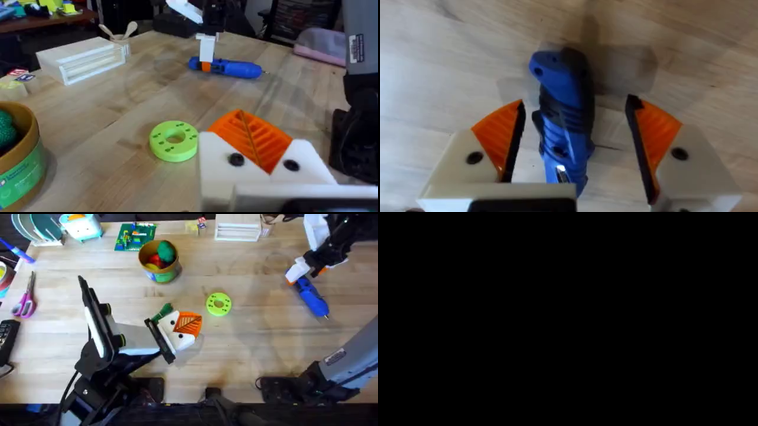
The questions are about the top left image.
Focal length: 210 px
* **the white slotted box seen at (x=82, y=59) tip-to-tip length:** 24 centimetres
